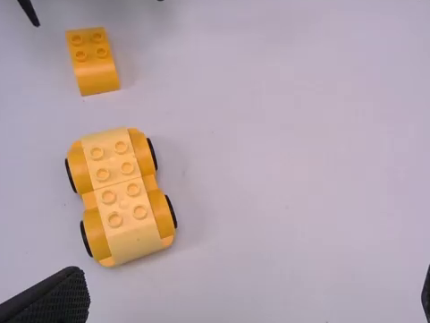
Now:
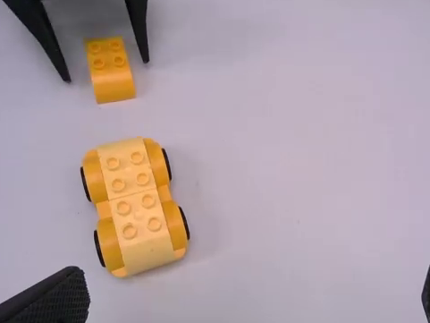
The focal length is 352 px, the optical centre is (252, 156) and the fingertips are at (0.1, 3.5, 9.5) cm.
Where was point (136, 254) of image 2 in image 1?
[123, 243]
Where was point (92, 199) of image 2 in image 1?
[77, 190]
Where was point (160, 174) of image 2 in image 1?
[145, 164]
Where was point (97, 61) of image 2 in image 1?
[79, 53]
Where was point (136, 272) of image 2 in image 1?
[123, 261]
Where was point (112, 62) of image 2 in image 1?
[94, 53]
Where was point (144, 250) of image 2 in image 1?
[130, 240]
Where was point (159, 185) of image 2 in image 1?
[145, 174]
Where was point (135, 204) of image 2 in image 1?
[121, 193]
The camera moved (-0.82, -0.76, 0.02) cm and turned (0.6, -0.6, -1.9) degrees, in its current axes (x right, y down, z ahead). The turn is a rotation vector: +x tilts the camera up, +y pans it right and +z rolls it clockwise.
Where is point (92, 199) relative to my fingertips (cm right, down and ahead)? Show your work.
Match in image 1: (77, 190)
Lens distortion: small
With the camera's turn undone = (77, 190) rotated by (-0.6, 0.6, 1.9) degrees = (80, 188)
Shift in x = 80 - 92 = -12 px
Pixels from centre = 80 - 252 = -172 px
Depth = (focal length · move right - pixels from centre · move ahead) / shift = (352 · (-0.82) - (-172) · 0.02) / (-12) = (-288.64 - (-3.44)) / (-12) = -285.2 / (-12) = 23.8 cm
Right of the camera = (x - centre x) · depth / focal length = (92 - 252) · 23.8 / 352 = -10.8 cm
Down from the camera = (y - centre y) · depth / focal length = (199 - 156) · 23.8 / 352 = 2.9 cm
Offset = (right, down, depth) - fingertips = (-10.8, 2.9, 23.8) - (0.1, 3.5, 9.5) = (-10.9, -0.6, 14.3) cm
If I closed now, would that point be between the fingertips? no
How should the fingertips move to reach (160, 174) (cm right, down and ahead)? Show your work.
Match in image 1: (145, 164)
Lens distortion: small
With the camera's turn undone = (145, 164) rotated by (-0.6, 0.6, 1.9) degrees = (149, 164)
Shift in x = 149 - 160 = -11 px
Pixels from centre = 149 - 252 = -103 px
Depth = (focal length · move right - pixels from centre · move ahead) / shift = (352 · (-0.82) - (-103) · 0.02) / (-11) = (-288.64 - (-2.06)) / (-11) = -286.58 / (-11) = 26.1 cm
Right of the camera = (x - centre x) · depth / focal length = (160 - 252) · 26.1 / 352 = -6.8 cm
Down from the camera = (y - centre y) · depth / focal length = (174 - 156) · 26.1 / 352 = 1.3 cm
Offset = (right, down, depth) - fingertips = (-6.8, 1.3, 26.1) - (0.1, 3.5, 9.5) = (-6.9, -2.2, 16.6) cm
If I closed now, would that point be between the fingertips? no
